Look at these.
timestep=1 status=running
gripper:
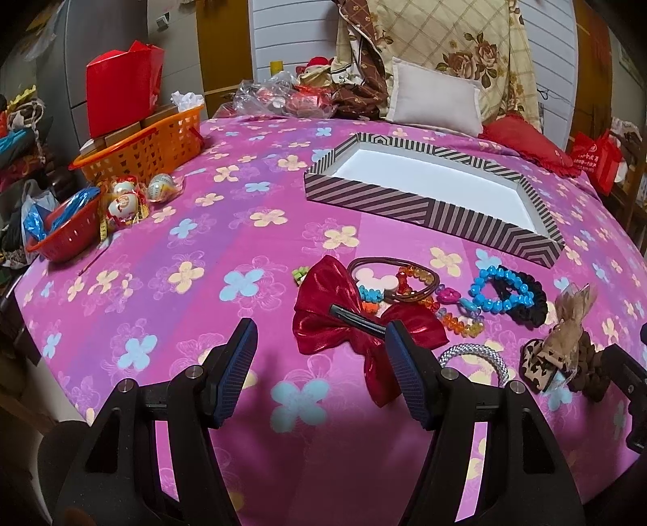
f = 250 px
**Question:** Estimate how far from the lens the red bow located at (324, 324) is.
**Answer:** 15.8 cm

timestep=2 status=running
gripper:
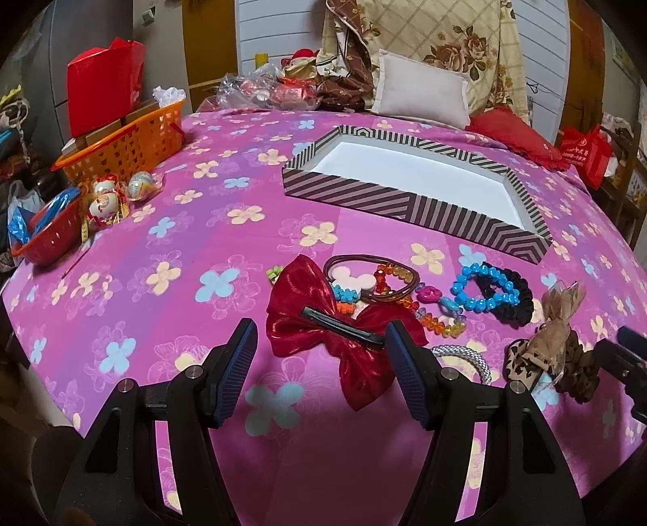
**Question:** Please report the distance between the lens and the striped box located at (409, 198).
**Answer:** 23.3 cm

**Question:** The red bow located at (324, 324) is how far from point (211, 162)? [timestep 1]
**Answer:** 43.6 cm

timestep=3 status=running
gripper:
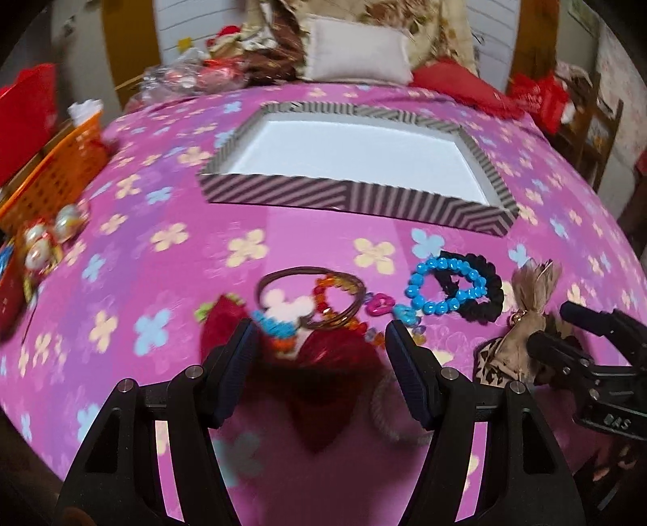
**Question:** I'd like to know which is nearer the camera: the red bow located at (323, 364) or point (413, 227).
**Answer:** the red bow located at (323, 364)

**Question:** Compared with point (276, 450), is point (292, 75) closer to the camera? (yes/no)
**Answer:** no

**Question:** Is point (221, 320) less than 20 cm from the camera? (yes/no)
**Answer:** yes

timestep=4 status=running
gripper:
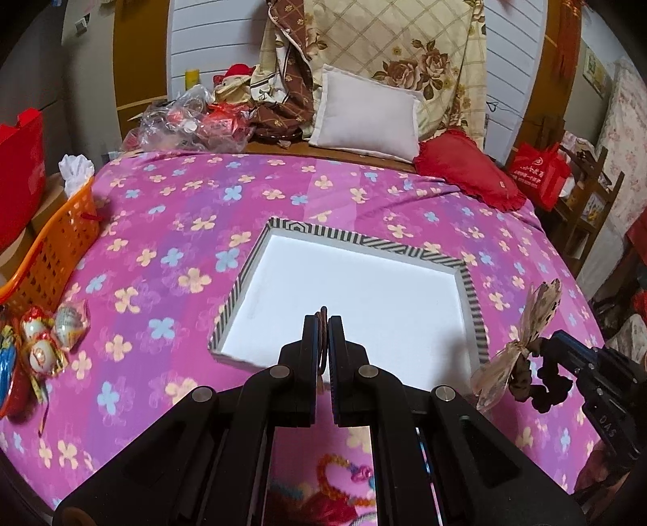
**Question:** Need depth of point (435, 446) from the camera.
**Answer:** 5.2 cm

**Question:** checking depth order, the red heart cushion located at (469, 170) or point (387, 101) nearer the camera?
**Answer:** the red heart cushion located at (469, 170)

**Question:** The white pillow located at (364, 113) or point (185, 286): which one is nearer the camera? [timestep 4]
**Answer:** point (185, 286)

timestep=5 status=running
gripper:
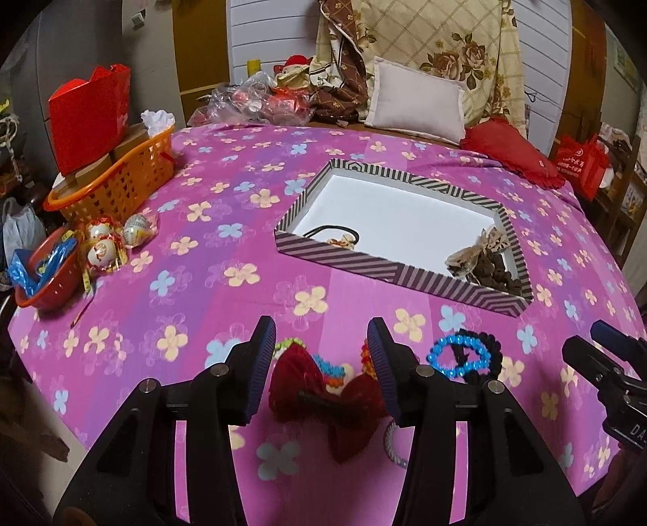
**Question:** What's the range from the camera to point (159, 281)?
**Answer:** 27.5 cm

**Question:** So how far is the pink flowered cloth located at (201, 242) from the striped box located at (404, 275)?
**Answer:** 27.1 cm

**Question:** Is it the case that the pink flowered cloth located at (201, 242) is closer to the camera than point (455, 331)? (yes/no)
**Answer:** no

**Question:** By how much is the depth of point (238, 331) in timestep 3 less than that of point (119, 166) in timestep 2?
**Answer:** 20.4 cm

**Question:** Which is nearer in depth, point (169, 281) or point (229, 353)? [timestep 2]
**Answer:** point (229, 353)

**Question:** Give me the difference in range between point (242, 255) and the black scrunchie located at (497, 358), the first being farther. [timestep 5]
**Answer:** 11.1 cm

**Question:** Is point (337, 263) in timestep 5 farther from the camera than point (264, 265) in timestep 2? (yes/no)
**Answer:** yes

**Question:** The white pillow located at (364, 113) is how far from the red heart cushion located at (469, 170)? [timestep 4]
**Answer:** 41.7 cm

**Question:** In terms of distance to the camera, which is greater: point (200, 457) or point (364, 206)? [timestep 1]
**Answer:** point (364, 206)

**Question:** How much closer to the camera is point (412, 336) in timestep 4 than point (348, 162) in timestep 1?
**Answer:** 8.7 cm

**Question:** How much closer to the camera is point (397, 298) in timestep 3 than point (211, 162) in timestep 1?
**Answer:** 26.5 cm

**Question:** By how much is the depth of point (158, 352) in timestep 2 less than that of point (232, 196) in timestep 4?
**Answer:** 31.6 cm

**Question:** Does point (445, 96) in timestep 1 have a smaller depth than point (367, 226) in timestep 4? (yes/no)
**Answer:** no

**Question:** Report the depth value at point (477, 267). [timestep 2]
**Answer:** 18.6 cm

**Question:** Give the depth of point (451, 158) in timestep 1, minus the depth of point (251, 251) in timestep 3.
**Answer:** 17.3 cm

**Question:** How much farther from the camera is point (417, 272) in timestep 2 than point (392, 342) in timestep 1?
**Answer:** 8.4 cm

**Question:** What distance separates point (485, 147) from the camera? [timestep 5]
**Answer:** 65.2 cm

